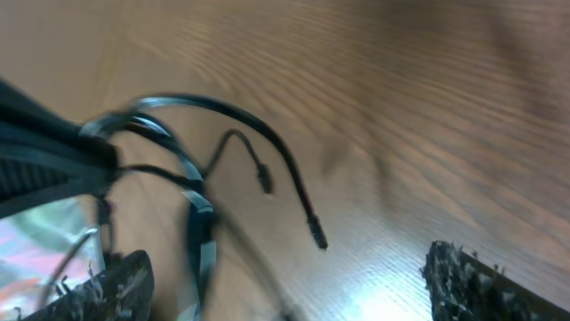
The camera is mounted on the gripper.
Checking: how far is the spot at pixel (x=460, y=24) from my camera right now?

about 10.7 in

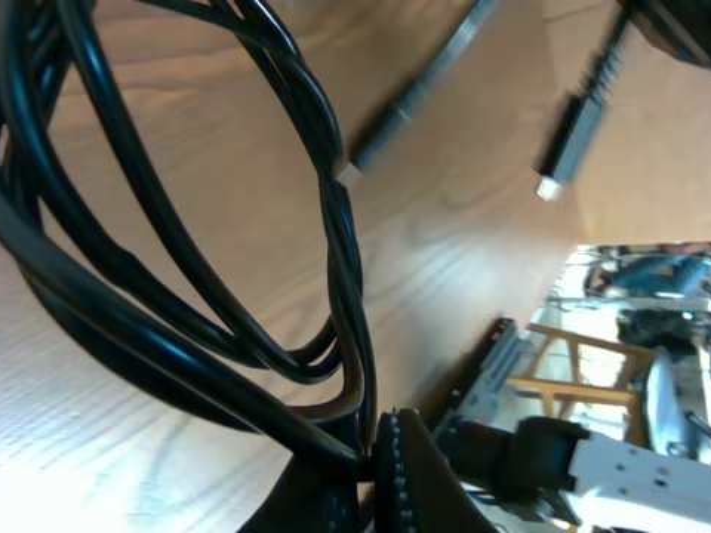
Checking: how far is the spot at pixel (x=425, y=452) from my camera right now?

about 2.9 in

